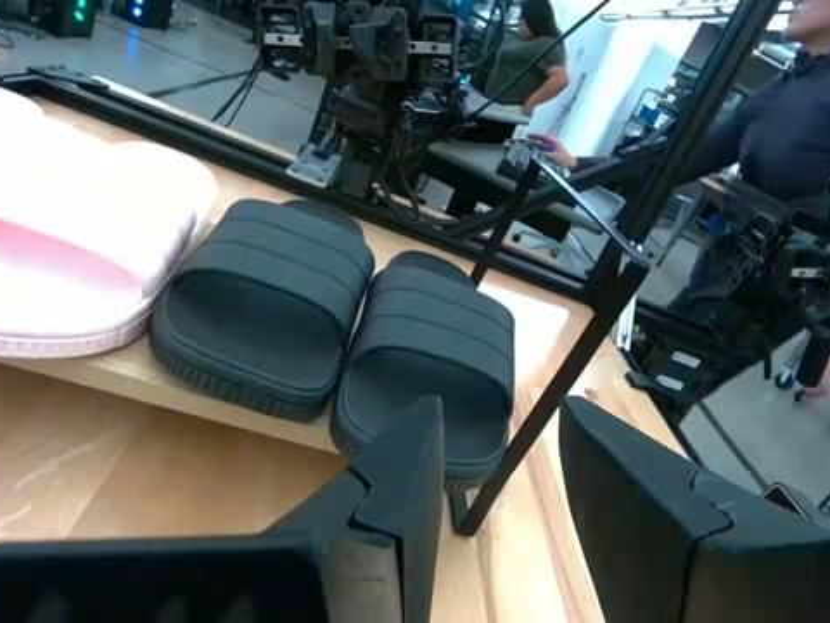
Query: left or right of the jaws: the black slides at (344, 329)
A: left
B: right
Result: A
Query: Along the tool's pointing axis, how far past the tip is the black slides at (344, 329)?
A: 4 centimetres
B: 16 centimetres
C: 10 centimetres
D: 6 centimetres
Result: B
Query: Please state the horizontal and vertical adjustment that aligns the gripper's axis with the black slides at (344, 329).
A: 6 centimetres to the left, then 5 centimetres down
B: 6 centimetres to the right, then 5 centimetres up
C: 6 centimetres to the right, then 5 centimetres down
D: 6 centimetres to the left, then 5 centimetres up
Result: A
